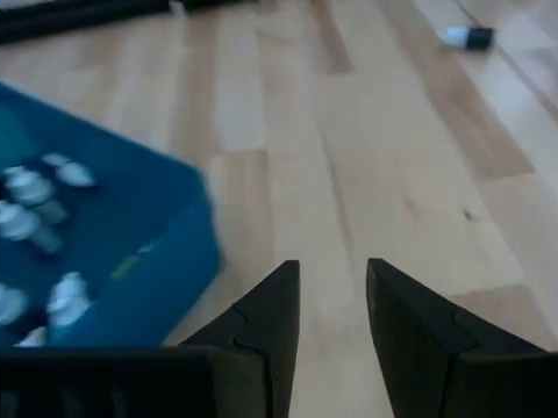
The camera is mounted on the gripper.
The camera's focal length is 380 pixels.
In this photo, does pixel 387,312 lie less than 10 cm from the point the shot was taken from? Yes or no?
yes
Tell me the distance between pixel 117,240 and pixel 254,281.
10.6 cm
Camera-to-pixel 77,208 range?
29.5 cm
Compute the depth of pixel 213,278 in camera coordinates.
23.2 cm
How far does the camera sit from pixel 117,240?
26.7 cm
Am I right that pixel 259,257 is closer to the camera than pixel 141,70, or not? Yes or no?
yes
